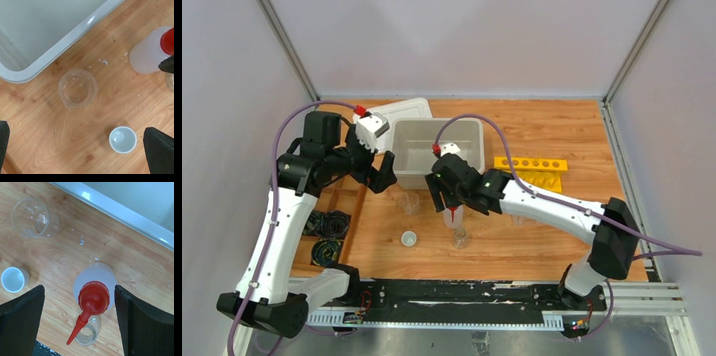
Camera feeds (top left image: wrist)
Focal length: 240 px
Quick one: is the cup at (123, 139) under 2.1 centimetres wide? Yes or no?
no

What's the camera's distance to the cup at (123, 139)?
approximately 40.1 centimetres

